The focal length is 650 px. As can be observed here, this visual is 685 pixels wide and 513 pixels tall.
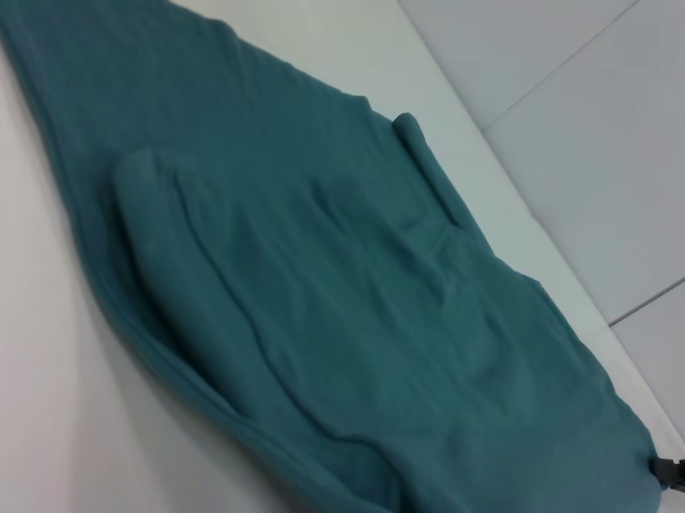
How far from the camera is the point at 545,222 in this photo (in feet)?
3.270

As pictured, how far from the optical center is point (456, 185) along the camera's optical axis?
0.742 m

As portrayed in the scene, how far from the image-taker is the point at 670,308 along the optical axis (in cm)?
86.7

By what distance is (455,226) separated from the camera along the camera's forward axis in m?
0.628

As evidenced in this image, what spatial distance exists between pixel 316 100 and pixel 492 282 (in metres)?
0.229

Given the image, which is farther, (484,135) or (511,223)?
(484,135)

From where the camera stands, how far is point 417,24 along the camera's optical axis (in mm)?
1223

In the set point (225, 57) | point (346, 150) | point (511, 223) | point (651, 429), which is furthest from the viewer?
point (511, 223)

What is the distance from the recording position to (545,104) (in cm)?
104.0

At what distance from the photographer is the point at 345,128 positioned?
1.852 feet

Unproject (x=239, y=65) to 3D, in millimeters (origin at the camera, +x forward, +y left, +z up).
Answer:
(472, 70, 141)

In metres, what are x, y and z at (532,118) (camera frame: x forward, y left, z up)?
(1.049, -0.314, 0.229)

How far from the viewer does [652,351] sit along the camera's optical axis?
870mm

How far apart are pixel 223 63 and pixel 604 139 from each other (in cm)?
70.0

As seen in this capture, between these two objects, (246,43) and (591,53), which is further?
(591,53)

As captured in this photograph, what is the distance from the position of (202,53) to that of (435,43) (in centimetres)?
84.0

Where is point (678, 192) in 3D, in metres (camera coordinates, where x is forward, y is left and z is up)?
(0.892, -0.463, 0.092)

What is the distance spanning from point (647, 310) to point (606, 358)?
15.3 cm

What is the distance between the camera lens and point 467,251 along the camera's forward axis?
598mm

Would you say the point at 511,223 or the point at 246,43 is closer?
the point at 246,43

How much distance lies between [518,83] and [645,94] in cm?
20.2

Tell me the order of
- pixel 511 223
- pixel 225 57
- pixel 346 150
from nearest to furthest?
pixel 225 57
pixel 346 150
pixel 511 223

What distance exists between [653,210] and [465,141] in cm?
27.3
